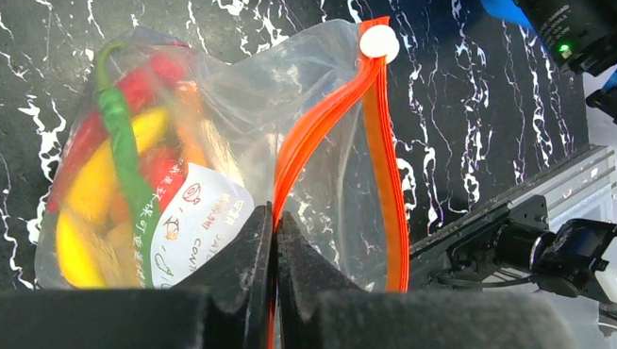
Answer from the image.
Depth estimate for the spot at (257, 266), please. I'd estimate 3.5 inches.
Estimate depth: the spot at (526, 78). It's roughly 22.9 inches from the lens.
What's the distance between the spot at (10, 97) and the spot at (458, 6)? Around 18.9 inches.
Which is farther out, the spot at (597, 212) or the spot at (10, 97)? The spot at (597, 212) is further.
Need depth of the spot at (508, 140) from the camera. I'd estimate 22.8 inches.
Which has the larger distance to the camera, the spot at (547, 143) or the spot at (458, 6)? Looks like the spot at (547, 143).
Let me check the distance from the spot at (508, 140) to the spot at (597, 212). Approximately 10.8 inches.
